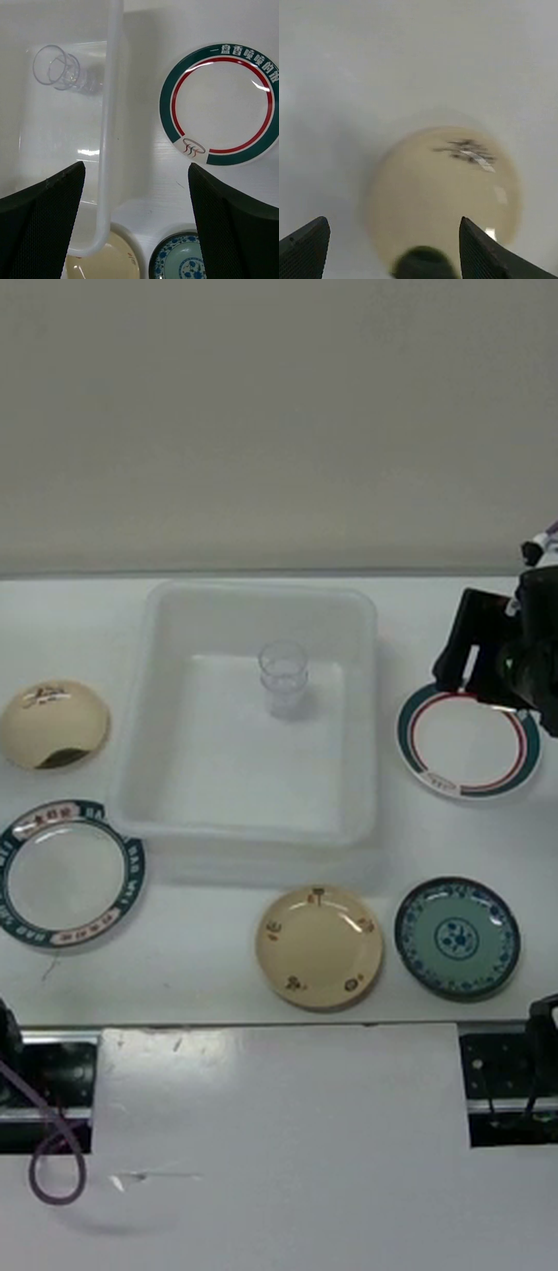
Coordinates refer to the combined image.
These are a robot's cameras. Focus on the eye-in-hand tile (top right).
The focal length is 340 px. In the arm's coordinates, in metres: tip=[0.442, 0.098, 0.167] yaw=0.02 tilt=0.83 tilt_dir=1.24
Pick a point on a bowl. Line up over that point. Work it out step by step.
Bowl: pixel (444, 195)
Where the gripper would land: (339, 185)
Error right in the picture ≈ 0.098 m
Error up in the picture ≈ -0.013 m
Picture right, in the arm's axes = (cos(yaw), sin(yaw)) = (cos(0.02), sin(0.02)) = (1.000, 0.020)
Picture up, in the arm's axes = (-sin(yaw), cos(yaw)) = (-0.020, 1.000)
Move = error right × picture right + error up × picture up = 0.098 × (1.000, 0.020) + (-0.013) × (-0.020, 1.000) = (0.098, -0.011) m
Goal = tip + move = (0.442, 0.098) + (0.098, -0.011) = (0.540, 0.087) m
Distance to move = √(0.098² + (-0.011)²) = 0.099 m
Lined up to begin with (within 0.02 m)? 0.099 ≥ 0.02, so no
